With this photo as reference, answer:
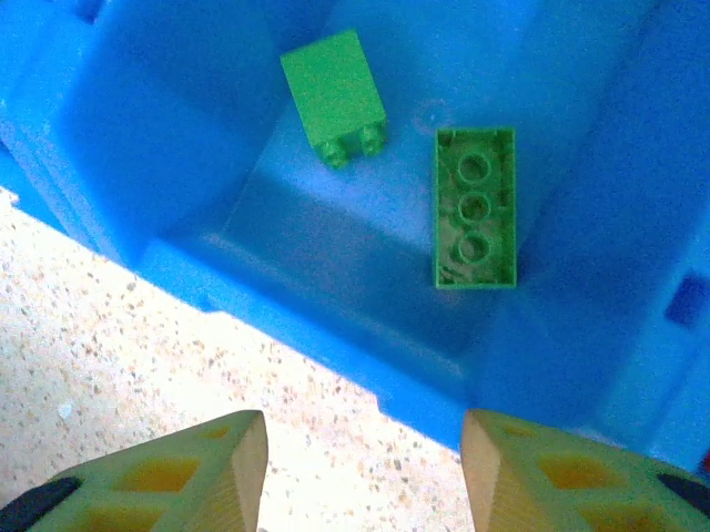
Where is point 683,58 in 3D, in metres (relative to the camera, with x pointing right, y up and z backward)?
(0.104, 0.068, -0.137)

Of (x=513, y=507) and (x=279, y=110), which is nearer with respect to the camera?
(x=513, y=507)

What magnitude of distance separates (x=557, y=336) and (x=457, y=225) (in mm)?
68

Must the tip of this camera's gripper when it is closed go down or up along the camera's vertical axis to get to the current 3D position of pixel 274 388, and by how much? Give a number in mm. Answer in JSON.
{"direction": "down", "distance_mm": 21}

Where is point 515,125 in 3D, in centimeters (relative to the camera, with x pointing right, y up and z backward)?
(7.1, 6.5, -19.3)

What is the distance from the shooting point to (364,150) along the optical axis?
0.601 ft

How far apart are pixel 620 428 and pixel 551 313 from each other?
52mm

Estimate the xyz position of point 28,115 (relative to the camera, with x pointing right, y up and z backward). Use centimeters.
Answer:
(-7.3, 3.4, -9.5)

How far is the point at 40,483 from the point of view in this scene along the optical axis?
0.216 metres

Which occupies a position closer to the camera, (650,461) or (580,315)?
(650,461)

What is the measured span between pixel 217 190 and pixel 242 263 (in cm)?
3.3

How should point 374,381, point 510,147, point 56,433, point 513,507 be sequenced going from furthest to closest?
1. point 56,433
2. point 510,147
3. point 374,381
4. point 513,507

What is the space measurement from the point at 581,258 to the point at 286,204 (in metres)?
0.125

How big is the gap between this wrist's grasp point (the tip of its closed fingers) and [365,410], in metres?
0.114

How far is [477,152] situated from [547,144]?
42 mm

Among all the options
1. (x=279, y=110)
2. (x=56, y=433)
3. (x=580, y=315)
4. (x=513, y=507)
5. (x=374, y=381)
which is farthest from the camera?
(x=56, y=433)

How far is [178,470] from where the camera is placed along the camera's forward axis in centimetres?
7.1

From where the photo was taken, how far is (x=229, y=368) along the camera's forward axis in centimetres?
20.8

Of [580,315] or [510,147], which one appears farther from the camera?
[510,147]

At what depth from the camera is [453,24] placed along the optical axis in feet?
0.639

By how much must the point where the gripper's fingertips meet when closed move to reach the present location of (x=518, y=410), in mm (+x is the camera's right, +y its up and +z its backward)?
(45, -5, -30)

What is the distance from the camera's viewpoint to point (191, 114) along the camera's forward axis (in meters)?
0.137

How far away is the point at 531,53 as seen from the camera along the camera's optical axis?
0.192 m

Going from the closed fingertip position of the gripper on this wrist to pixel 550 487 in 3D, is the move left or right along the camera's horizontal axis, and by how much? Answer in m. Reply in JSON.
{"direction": "right", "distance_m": 0.026}

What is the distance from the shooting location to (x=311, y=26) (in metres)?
0.186

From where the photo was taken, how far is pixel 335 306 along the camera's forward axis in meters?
0.196

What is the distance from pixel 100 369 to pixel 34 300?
0.159ft
